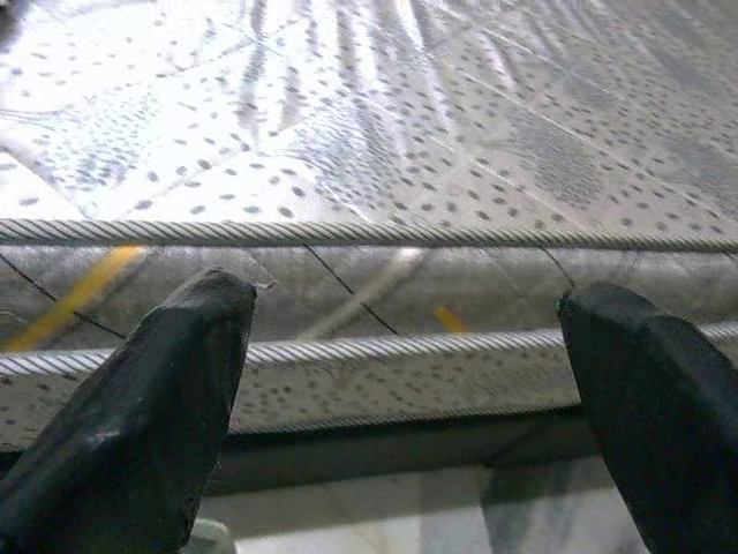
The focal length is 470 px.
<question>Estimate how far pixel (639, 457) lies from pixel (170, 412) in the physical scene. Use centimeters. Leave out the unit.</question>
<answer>7.2</answer>
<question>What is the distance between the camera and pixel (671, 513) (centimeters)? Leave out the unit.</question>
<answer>6.8</answer>
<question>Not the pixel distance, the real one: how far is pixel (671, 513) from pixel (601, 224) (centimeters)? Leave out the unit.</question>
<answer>28.7</answer>
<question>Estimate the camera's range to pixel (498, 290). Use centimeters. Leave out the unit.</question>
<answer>29.4</answer>
